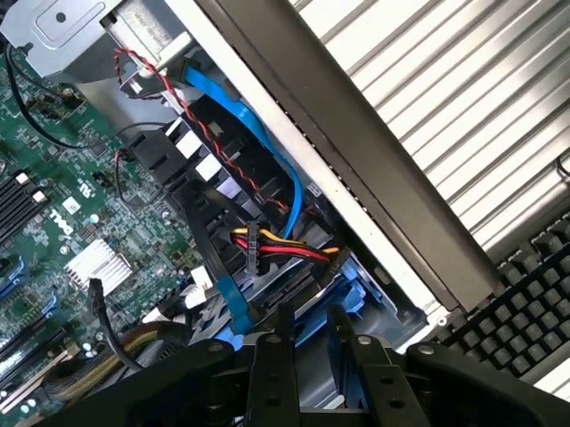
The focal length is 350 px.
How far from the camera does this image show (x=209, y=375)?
9.3 cm

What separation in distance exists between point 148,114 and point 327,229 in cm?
21.4

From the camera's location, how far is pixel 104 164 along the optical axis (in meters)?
0.319

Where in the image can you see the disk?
[282, 298]

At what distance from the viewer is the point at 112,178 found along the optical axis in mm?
320

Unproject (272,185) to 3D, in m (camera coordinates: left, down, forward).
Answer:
(0.008, -0.021, 0.234)

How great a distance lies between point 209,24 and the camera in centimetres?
16.5

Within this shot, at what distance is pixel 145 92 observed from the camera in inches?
7.29

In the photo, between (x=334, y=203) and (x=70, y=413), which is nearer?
(x=70, y=413)

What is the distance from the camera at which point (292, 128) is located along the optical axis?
0.562ft

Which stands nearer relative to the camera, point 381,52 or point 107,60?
point 107,60

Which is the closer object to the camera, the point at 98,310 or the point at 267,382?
the point at 267,382

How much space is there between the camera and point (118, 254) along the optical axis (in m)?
0.322

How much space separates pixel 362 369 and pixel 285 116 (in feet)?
0.399

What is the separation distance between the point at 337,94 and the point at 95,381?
259 mm

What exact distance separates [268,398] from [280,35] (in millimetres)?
155

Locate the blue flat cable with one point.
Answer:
(267,148)

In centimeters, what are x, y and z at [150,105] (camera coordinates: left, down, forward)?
(12.4, -10.4, 32.4)

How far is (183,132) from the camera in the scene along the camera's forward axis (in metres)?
0.239
